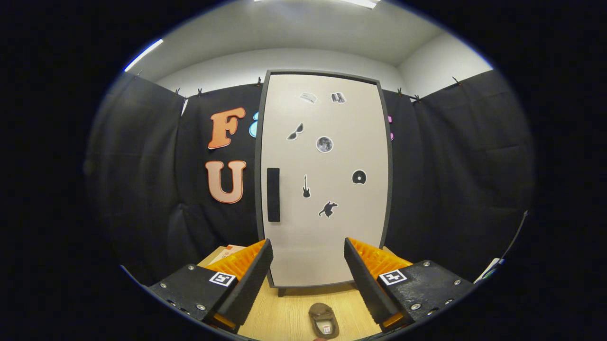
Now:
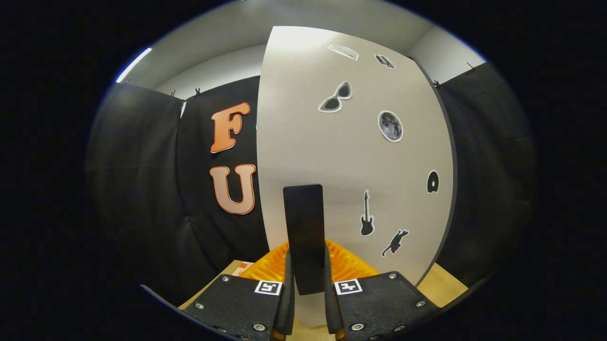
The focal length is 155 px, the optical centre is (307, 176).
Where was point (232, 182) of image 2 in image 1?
[224, 175]
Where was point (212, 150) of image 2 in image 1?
[209, 147]
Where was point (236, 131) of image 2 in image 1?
[232, 132]
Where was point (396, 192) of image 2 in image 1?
[325, 176]
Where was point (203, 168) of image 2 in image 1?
[199, 162]
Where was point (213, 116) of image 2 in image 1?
[212, 117]
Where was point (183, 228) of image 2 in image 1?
[176, 214]
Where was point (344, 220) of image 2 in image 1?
[295, 188]
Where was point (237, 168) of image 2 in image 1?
[230, 164]
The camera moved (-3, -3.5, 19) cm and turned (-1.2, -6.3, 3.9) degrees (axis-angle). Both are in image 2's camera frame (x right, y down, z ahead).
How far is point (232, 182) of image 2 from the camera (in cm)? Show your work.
In image 1: (224, 175)
Lens distortion: too large to triangulate
Estimated depth ≈ 79.1 cm
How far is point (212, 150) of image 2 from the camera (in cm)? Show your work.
In image 1: (209, 147)
Lens distortion: too large to triangulate
Estimated depth ≈ 79.6 cm
